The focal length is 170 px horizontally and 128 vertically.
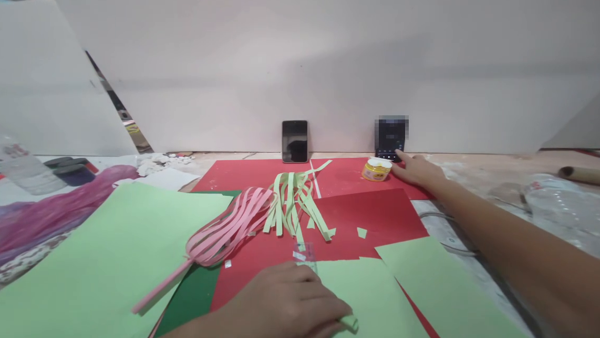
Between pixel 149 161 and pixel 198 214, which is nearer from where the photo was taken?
pixel 198 214

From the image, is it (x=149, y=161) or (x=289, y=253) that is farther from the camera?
(x=149, y=161)

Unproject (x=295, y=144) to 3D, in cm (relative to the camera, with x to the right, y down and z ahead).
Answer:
(-1.5, -9.6, 47.8)

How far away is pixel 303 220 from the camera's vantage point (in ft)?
1.020

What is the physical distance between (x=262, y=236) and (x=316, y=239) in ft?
0.290

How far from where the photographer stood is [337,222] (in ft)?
0.988

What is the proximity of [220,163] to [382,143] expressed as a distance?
0.488 m

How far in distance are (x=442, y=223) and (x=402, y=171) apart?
6.15 inches

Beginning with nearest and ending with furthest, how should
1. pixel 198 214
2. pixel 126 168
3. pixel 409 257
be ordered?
pixel 409 257 → pixel 198 214 → pixel 126 168

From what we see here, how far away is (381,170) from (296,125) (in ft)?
0.881

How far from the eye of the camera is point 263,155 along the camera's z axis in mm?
543

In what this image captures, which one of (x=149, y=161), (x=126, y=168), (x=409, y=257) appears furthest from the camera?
(x=149, y=161)

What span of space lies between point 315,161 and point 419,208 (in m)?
0.274

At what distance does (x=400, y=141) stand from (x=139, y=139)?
0.815m

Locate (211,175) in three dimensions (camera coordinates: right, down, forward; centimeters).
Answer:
(-24.3, 2.3, 43.7)

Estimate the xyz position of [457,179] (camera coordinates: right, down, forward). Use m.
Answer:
(0.379, 0.032, 0.445)

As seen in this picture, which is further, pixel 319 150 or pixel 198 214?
pixel 319 150

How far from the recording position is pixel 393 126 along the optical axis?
47.8cm

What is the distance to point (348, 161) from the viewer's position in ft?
1.672

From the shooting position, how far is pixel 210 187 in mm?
394

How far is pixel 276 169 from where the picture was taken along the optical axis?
47.3 cm

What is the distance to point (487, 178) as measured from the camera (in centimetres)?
44.6

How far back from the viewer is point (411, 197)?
1.243ft
